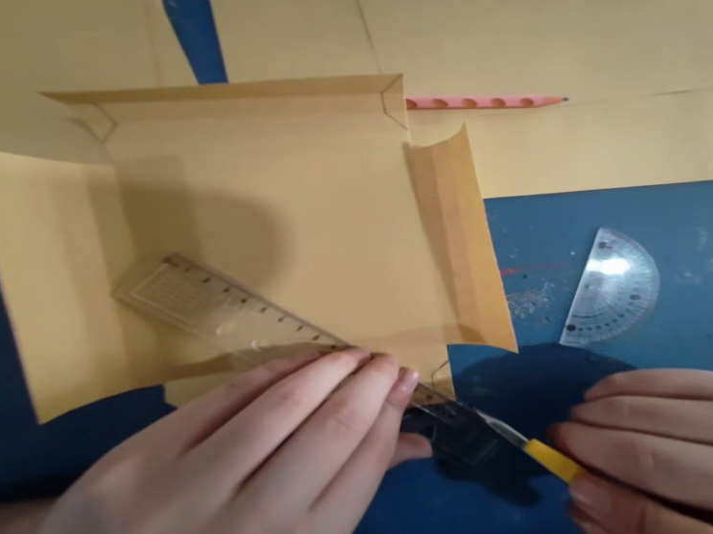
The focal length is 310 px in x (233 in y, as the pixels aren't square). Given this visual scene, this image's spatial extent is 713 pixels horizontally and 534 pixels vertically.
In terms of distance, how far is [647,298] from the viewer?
138mm

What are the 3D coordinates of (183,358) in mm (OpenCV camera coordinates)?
(-76, 56, 169)

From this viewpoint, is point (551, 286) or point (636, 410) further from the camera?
point (551, 286)

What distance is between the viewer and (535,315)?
14.8 centimetres

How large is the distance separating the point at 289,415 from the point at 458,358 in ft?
0.280

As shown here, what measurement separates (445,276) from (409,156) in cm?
8.1

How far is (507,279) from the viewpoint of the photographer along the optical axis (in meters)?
0.149

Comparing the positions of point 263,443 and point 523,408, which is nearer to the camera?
point 263,443

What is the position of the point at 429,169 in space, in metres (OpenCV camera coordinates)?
(0.036, -0.063, 0.147)

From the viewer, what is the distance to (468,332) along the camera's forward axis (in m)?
0.146

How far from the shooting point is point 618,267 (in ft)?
0.461

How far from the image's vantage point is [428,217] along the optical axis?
0.490 feet

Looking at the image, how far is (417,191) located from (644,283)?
143mm

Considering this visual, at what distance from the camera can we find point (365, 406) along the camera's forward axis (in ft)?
0.378

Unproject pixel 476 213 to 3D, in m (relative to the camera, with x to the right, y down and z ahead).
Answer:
(0.050, -0.030, 0.123)

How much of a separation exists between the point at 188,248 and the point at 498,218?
0.494 ft

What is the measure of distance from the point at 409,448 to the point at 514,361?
0.074 metres

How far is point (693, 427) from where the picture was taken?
7.6 centimetres

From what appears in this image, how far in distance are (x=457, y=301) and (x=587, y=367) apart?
93 mm

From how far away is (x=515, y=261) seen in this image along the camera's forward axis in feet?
0.485
